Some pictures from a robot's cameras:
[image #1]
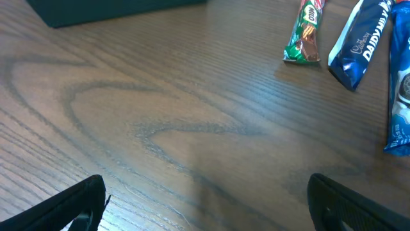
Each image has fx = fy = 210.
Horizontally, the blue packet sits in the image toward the right.
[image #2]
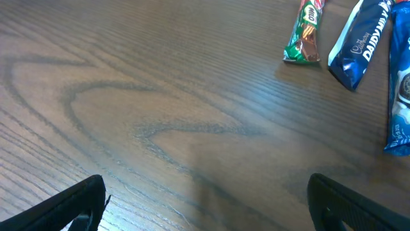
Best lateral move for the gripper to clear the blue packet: left.
